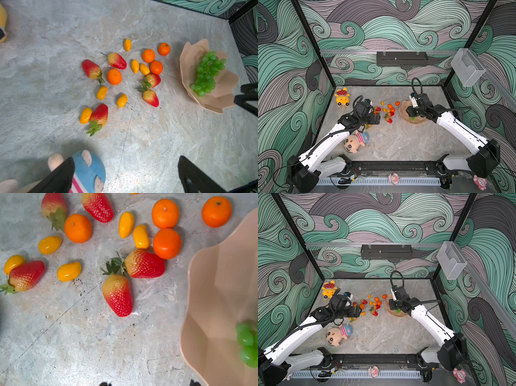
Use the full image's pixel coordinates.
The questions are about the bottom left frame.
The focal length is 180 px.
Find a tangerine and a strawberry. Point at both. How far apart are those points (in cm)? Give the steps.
Tangerine: at (167, 243), depth ≈ 25.8 cm
Strawberry: at (117, 296), depth ≈ 25.7 cm
Offset across the image ≈ 10.0 cm
Depth offset = 25.8 - 25.7 = 0.1 cm
Straight-line distance = √(offset across the image² + depth offset²) = √(10.0² + 0.1²) = 10.0 cm
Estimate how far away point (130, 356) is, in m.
0.27
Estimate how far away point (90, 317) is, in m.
0.28
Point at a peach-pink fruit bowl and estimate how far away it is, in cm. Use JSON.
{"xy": [244, 257], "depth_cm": 24.4}
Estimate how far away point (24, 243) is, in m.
0.32
